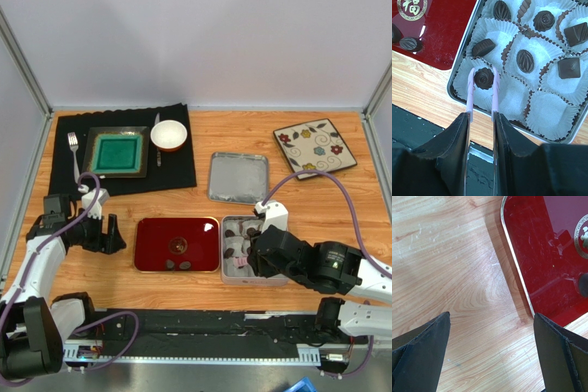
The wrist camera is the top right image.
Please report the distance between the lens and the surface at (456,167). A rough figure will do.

Depth: 8 cm.

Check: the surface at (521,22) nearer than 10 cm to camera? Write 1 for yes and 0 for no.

0

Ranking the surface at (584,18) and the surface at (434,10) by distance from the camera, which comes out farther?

The surface at (434,10) lies farther out.

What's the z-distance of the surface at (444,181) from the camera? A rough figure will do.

The surface at (444,181) sits about 6 cm away.

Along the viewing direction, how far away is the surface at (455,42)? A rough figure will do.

I'd estimate 28 cm.

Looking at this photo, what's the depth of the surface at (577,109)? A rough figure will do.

It's roughly 24 cm from the lens.

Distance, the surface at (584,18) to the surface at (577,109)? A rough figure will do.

Just about 12 cm.

